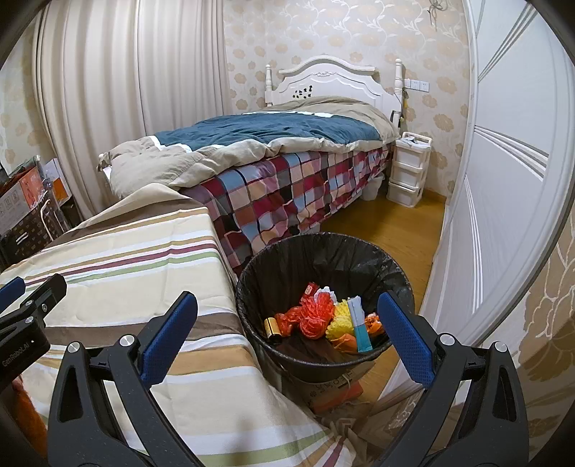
Weighing the cardboard box located at (334,392) against the bed located at (280,144) for camera distance, the nearer is the cardboard box.
Relative to the camera, the spot at (429,308) sits at a depth of 65.4 cm.
From the viewpoint of this photo, the spot at (159,125) is 166.5 cm away.
The additional distance from the camera to the small gold can located at (272,328), beyond the blue-white packet located at (361,325), is 4.7 cm.
In camera coordinates, the black-lined trash bin located at (323,248) has a depth of 43.1 cm.
The 3D distance between the blue-white packet located at (361,325) and the small gold can located at (272,328) comes to 14.6 cm.
